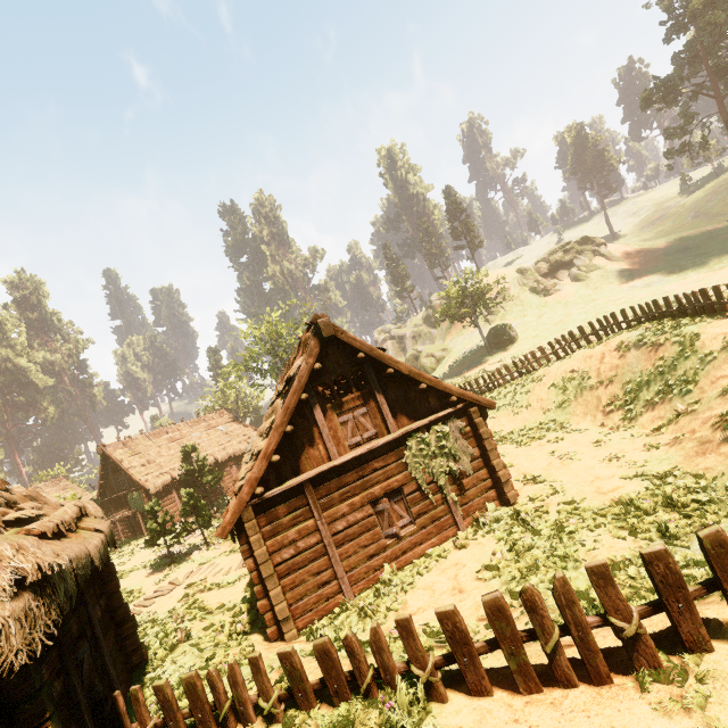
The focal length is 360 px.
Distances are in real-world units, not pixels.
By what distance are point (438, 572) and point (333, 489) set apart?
3590mm

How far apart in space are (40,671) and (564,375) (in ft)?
71.5

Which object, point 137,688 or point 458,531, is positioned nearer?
point 137,688

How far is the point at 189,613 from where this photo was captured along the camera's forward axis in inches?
475

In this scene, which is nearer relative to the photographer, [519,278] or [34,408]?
[519,278]

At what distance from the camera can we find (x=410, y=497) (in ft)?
37.0

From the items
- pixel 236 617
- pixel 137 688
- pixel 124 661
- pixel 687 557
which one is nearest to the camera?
pixel 137 688

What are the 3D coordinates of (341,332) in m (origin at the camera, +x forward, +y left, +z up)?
(11.27, 0.69, 0.97)

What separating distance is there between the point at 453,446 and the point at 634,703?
26.5ft

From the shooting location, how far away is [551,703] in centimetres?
419

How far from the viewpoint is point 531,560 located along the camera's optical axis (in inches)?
344

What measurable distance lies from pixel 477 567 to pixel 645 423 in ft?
31.4

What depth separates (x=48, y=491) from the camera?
41562 millimetres

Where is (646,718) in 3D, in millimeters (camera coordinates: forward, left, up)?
(3654, -2838, -3557)

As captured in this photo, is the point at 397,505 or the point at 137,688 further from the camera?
the point at 397,505

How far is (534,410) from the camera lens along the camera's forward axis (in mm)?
20484

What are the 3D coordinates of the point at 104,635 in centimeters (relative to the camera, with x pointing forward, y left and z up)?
(816, 582, -608)

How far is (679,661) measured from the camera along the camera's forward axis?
4.06 m

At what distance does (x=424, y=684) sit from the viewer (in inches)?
185

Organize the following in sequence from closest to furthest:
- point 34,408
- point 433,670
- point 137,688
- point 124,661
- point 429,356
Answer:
point 433,670
point 137,688
point 124,661
point 429,356
point 34,408

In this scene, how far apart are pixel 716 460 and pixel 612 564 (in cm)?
454

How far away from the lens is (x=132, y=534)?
2970cm

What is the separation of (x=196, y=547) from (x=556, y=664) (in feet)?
79.9
